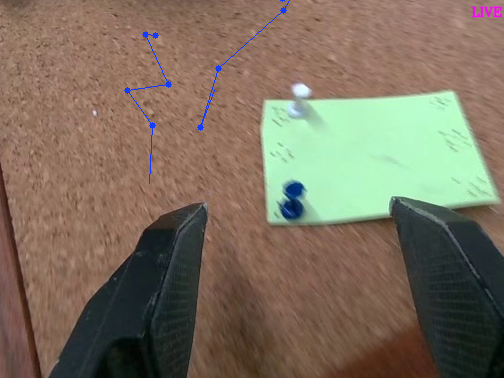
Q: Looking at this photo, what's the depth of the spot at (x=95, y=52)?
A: 164 millimeters
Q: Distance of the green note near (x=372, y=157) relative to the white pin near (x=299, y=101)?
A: 33 millimeters
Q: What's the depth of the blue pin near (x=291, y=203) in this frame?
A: 129 millimeters
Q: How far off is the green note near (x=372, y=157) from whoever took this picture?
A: 141 millimeters
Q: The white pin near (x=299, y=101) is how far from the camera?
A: 143 millimeters
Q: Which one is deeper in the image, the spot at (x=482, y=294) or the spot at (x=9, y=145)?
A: The spot at (x=9, y=145)
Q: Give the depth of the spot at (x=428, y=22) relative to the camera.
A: 173 millimeters
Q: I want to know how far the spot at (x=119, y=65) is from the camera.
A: 161 millimeters
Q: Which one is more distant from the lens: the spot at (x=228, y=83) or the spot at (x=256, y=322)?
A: The spot at (x=228, y=83)
